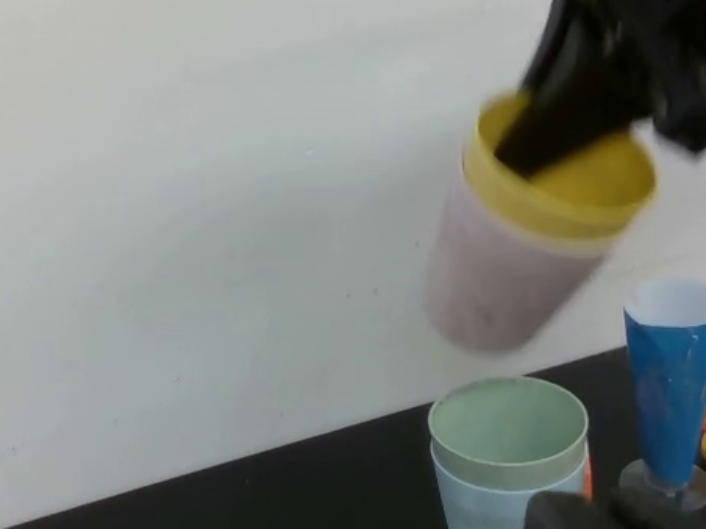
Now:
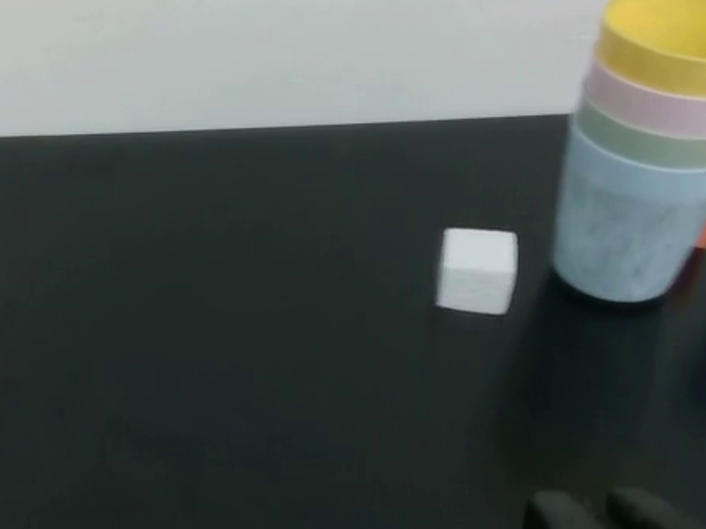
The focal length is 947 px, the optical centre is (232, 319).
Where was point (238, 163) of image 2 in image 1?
[155, 524]
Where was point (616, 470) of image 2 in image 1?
out of view
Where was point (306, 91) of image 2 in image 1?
[204, 438]
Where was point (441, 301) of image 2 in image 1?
out of view
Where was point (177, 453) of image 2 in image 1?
out of view
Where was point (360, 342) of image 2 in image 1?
out of view
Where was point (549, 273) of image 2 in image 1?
out of view
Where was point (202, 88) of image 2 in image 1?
[108, 460]
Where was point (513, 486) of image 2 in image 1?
out of view
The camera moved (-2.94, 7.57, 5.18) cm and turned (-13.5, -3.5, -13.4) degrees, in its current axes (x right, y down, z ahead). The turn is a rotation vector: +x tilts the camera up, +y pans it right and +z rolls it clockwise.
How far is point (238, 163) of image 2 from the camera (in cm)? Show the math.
In image 1: (155, 524)
Lens distortion: small
Corrected for the turn = (155, 524) rotated by (13.5, 3.5, 13.4) degrees = (195, 283)
Parallax in y = 283 - 163 = 120 px
Pixels from centre = 283 - 319 = -36 px
Depth = (focal length · move down - pixels from centre · move ahead) / parallax = (947 · 7.57 - (-36) · 5.18) / 120 = (7168.79 - (-186.48)) / 120 = 7355.27 / 120 = 61.3 cm
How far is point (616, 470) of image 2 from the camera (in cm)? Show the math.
In image 1: out of view, so can't triangulate
Estimated depth ≈ 39.9 cm
